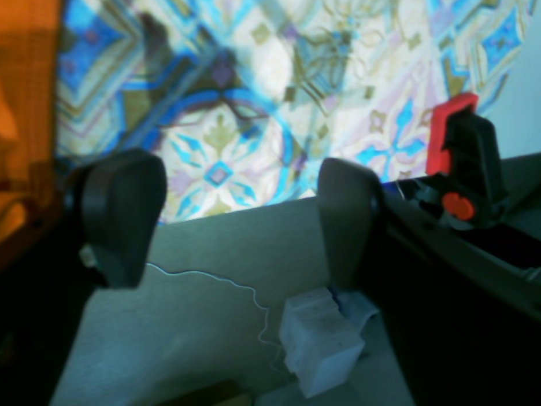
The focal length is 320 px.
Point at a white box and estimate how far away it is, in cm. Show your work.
Pixel: (319, 337)
Edges: (296, 295), (340, 383)
Size in pixels = √((340 - 296)² + (383 - 295)²) = 98 px
Physical size ≈ 51.3 cm
Distance = focal length · physical size / size in pixels = 320 · 51.3 / 98 = 167.5 cm
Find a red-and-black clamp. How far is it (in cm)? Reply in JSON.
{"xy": [461, 157], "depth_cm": 21.0}
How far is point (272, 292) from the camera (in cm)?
158.8
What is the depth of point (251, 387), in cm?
202.1
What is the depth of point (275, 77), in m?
0.150
